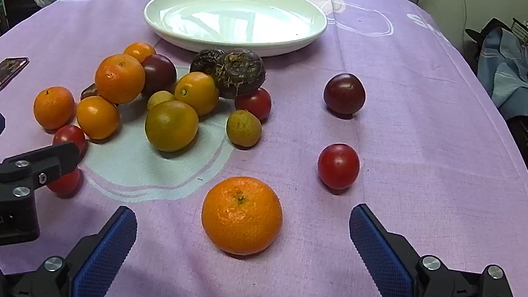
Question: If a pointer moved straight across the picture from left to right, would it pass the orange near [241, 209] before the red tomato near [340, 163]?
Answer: Yes

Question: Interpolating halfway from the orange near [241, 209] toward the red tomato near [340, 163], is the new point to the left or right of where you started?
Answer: Right

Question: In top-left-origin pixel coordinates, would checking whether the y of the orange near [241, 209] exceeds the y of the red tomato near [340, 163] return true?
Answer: Yes

